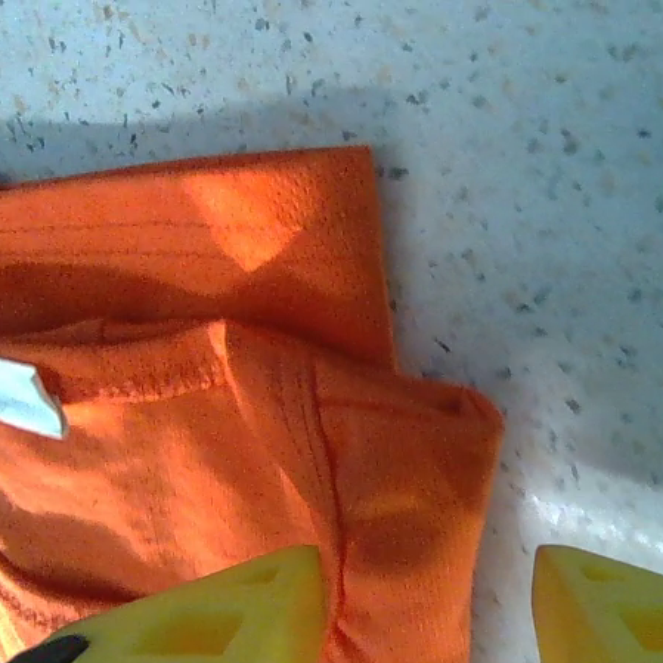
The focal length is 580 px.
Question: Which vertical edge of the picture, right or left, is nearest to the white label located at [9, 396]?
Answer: Left.

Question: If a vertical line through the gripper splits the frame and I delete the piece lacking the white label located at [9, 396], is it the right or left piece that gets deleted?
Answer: Right.

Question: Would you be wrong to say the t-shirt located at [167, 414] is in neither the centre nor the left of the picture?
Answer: Yes.

